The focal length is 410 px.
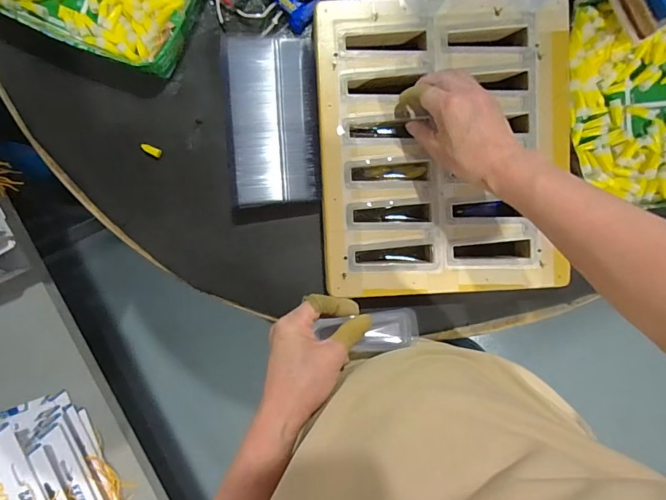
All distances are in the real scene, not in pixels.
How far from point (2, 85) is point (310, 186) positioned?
38.8 cm

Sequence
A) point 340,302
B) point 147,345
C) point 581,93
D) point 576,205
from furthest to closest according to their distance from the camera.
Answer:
point 147,345 → point 581,93 → point 340,302 → point 576,205

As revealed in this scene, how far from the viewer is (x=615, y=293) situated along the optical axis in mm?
337

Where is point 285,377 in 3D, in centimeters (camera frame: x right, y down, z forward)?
(-4.2, 11.1, 35.5)

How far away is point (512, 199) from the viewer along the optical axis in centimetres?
38.8

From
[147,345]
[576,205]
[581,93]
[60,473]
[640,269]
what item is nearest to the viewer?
[640,269]

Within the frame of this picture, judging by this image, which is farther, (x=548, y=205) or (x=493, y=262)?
(x=493, y=262)

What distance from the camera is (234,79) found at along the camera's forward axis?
46.9cm

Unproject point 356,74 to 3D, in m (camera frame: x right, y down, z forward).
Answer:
(0.026, -0.201, 0.472)

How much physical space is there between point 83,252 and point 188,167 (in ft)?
2.815

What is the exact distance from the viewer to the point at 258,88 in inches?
18.89

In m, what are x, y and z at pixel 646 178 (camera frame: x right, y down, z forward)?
(0.392, -0.089, 0.537)

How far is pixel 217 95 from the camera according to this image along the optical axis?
1.612 feet

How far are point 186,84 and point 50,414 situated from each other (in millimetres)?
435

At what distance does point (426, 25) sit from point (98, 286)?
1.147 metres

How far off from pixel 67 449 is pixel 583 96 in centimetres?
75.8

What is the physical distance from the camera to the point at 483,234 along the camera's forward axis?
503 mm

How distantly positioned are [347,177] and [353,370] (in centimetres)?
21.8

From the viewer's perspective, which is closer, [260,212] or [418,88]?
[418,88]

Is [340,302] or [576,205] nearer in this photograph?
[576,205]

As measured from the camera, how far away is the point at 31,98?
18.52 inches

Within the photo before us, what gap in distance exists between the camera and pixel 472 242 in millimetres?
506

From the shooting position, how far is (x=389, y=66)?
47.5 centimetres
